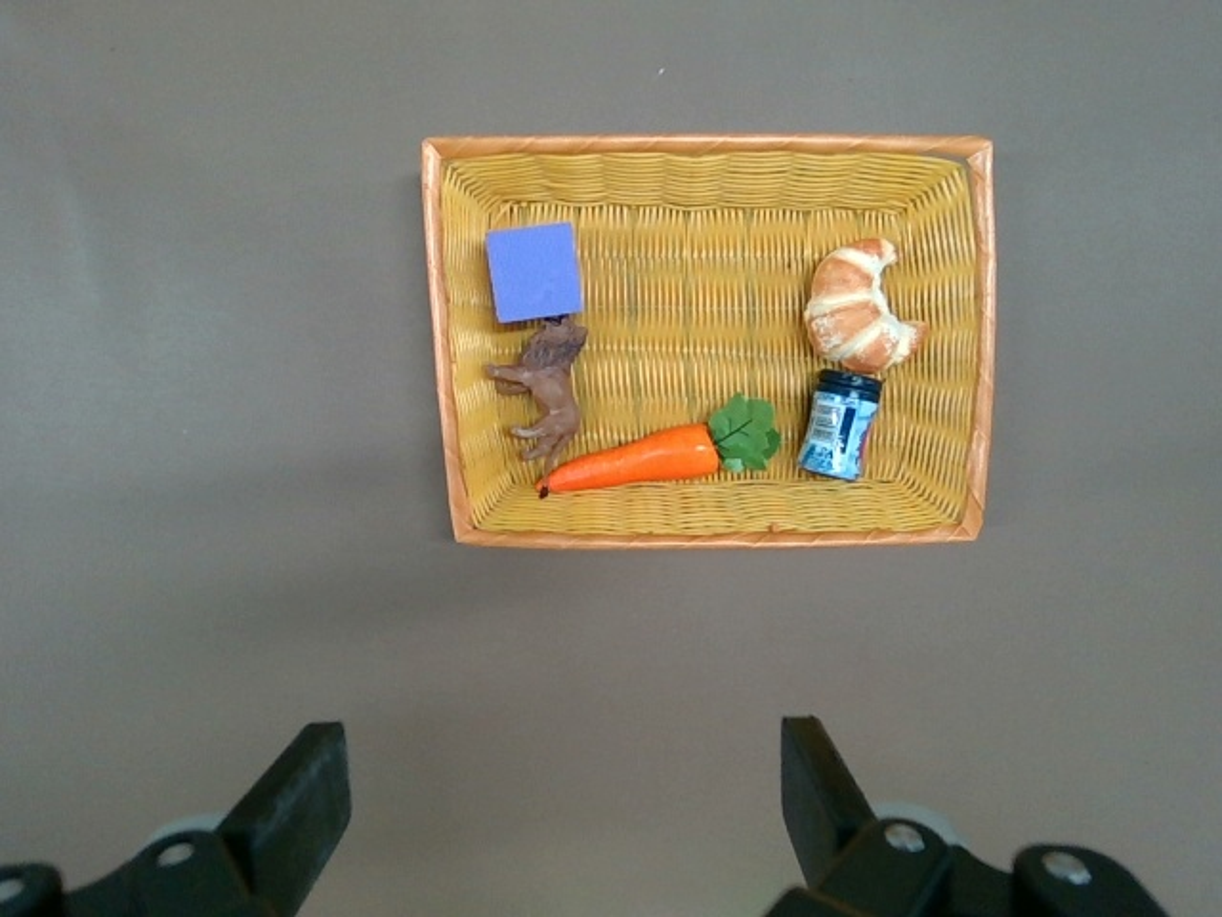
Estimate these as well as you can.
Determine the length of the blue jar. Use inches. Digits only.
3.0
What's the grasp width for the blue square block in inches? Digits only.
2.3
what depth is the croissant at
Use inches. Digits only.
20.9
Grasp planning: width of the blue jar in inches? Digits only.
1.7
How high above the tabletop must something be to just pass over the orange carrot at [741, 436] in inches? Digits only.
1.7
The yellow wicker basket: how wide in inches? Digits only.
15.2
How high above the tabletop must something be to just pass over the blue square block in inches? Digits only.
2.4
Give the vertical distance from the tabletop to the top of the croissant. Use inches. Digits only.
1.5
